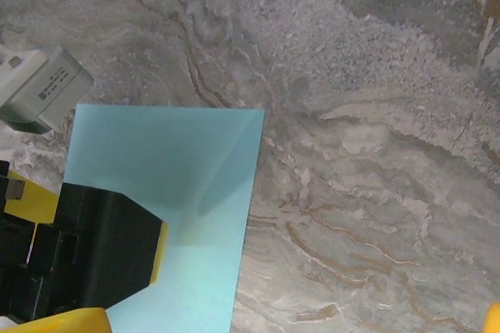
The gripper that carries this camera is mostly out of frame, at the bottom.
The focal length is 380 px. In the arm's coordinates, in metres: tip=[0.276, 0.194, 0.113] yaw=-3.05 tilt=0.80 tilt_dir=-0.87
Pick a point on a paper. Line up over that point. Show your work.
Paper: at (183, 162)
Going straight down, the gripper lands at: (402, 288)
Gap right in the picture ≈ -0.138 m
Gap up in the picture ≈ 0.079 m
Picture right, in the arm's axes = (cos(yaw), sin(yaw)) = (cos(-3.05), sin(-3.05)) = (-0.996, -0.091)
Picture up, in the arm's axes = (-sin(yaw), cos(yaw)) = (0.091, -0.996)
Move = gap right * picture right + gap up * picture up = -0.138 * (-0.996, -0.091) + 0.079 * (0.091, -0.996) = (0.145, -0.066) m
New position = tip + move = (0.276, 0.194) + (0.145, -0.066) = (0.421, 0.128) m
Length of the move = sqrt(0.145^2 + (-0.066)^2) = 0.159 m
Already lined up (within 0.02 m)? 0.159 >= 0.02, so no
